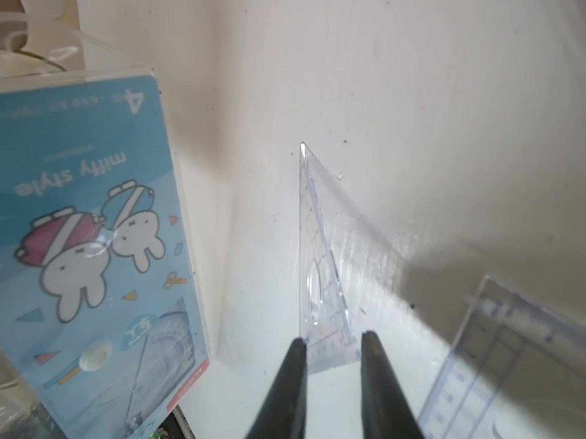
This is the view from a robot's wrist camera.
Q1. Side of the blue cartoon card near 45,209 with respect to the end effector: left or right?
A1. left

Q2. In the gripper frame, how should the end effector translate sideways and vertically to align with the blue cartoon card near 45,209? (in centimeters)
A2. left 10.3, up 3.6

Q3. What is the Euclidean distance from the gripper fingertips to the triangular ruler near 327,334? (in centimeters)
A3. 3.7

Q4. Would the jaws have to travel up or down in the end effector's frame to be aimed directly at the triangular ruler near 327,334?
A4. down

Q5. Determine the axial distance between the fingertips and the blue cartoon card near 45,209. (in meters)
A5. 0.027

